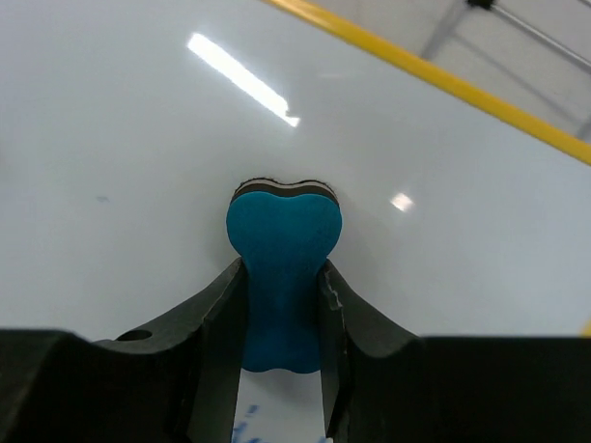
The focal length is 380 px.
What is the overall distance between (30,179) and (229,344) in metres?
0.111

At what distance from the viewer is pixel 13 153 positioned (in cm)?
14.4

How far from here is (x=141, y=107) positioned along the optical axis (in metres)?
0.138

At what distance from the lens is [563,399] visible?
0.031m

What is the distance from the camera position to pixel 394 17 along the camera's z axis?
354 millimetres

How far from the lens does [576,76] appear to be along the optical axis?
0.326 meters

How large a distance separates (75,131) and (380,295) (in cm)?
13.5

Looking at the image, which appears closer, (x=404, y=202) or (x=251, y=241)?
(x=251, y=241)

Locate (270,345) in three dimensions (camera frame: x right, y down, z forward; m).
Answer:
(-0.009, 0.044, 0.133)

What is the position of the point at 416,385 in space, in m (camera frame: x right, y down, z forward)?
(0.011, 0.015, 0.033)

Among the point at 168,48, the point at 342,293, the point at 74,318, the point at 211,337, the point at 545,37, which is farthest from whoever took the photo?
the point at 545,37

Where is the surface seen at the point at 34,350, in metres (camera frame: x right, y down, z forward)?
(-0.024, 0.012, 0.034)

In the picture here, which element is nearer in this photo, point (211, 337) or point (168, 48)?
point (211, 337)

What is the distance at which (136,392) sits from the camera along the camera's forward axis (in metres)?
0.049

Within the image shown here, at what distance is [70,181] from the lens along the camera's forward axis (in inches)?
5.74

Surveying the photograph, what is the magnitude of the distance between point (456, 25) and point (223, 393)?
1.234 feet

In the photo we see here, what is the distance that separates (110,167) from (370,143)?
0.098m

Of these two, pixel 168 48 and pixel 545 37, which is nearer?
pixel 168 48

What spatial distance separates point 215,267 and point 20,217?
8.1cm

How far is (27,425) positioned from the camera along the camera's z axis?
0.101 feet

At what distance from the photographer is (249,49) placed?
0.423 feet

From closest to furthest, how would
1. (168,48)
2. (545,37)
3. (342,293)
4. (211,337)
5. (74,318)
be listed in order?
(211,337), (342,293), (168,48), (74,318), (545,37)

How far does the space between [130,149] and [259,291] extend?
7.2 cm
